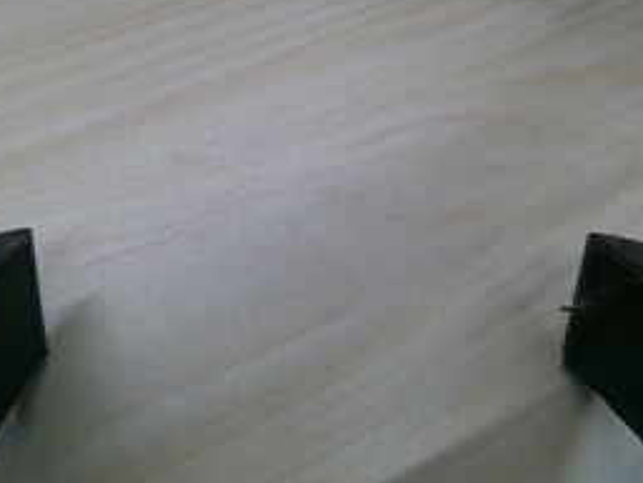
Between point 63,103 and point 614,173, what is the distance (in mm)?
122

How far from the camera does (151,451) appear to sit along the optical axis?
0.296 ft

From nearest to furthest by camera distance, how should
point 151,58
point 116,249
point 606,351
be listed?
point 606,351, point 116,249, point 151,58

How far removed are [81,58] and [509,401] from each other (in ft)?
0.39

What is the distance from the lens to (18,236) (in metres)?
0.08

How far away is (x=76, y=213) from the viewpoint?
107 mm

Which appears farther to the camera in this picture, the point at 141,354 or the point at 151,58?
the point at 151,58

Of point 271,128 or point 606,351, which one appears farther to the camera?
point 271,128

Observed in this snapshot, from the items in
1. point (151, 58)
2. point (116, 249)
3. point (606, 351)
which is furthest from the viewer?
point (151, 58)

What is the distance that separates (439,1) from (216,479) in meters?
0.12

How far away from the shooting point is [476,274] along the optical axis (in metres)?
0.11

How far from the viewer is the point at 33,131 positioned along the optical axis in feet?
0.37

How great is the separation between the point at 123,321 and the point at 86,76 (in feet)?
0.20

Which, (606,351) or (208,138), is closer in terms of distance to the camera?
(606,351)

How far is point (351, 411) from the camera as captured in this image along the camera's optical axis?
97mm

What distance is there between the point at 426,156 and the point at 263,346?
0.178 ft

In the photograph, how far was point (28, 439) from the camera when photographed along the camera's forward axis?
0.291 ft

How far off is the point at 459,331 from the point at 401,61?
2.57 inches

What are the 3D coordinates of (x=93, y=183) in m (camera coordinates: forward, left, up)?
(0.110, 0.048, 0.012)

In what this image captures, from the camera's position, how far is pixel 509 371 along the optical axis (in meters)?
0.10

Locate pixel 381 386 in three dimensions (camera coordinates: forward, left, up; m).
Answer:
(0.099, -0.010, -0.026)

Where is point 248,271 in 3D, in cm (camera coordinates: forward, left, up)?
(10.6, 1.4, -0.6)

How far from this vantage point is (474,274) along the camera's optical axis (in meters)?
0.11
